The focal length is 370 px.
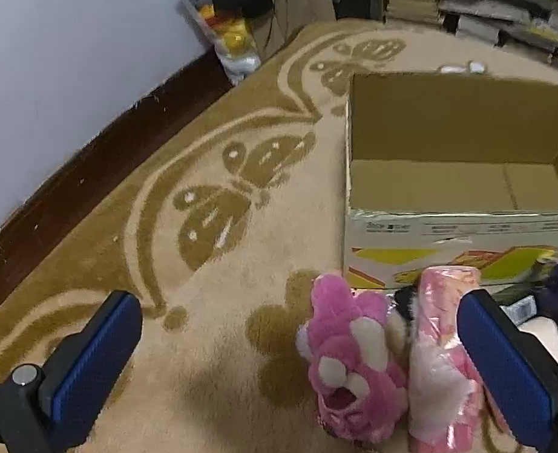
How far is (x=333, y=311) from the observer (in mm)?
247

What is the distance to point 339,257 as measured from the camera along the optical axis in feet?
1.05

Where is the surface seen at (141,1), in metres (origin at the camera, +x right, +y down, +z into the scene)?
(-0.452, -0.701, 0.976)

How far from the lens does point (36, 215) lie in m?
0.99

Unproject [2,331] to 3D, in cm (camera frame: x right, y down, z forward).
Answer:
(-30.2, 12.4, 31.4)

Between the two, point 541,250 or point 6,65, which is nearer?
point 541,250

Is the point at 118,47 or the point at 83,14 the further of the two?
the point at 118,47

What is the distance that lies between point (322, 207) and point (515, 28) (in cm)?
108.5

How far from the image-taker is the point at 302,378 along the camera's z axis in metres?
0.26

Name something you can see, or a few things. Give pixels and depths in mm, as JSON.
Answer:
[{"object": "beige patterned carpet", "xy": [208, 274], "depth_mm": 324}]

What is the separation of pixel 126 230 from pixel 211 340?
0.546ft

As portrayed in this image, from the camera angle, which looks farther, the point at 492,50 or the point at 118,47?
the point at 118,47

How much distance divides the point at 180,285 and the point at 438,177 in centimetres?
27.2

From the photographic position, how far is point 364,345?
0.23 metres

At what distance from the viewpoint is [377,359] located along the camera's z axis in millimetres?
225

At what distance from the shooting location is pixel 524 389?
0.212 feet

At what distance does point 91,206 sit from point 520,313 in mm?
1214

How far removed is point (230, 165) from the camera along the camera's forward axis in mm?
418
